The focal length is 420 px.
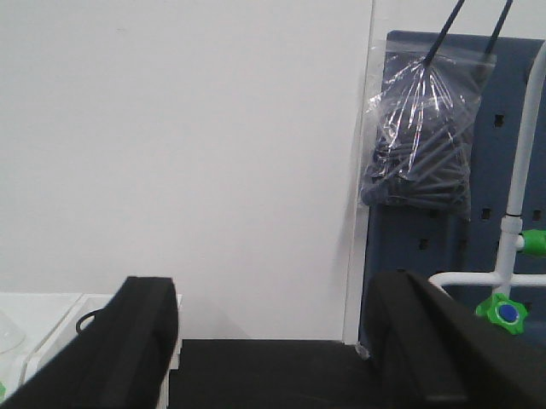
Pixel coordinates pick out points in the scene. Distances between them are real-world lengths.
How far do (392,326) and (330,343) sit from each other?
2.395 feet

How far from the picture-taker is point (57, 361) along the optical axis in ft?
0.248

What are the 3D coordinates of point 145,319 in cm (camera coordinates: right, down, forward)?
(-2.7, 2.6, 9.0)

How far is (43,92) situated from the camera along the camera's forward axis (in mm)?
676

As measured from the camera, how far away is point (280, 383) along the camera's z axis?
2.152ft

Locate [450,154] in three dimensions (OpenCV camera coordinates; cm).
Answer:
(26.5, -5.9, 64.8)

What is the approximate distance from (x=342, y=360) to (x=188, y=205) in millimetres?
369

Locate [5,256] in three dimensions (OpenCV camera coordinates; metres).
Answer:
(-0.456, 0.107, 0.724)

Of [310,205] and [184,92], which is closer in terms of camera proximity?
[184,92]

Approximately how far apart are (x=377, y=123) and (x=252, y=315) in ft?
1.316

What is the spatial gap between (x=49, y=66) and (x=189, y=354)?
51.8 cm

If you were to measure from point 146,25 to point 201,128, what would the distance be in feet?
0.583

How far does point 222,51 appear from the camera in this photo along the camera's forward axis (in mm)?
679

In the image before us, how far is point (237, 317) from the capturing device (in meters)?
0.770

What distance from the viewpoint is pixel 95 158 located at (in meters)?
0.700

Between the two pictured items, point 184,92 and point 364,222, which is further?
point 364,222

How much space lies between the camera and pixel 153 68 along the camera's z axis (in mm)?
678

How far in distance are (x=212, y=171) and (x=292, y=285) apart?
0.249m

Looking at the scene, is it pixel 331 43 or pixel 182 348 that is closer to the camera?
pixel 331 43

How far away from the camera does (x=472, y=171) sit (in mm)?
711

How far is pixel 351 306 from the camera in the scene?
0.767m
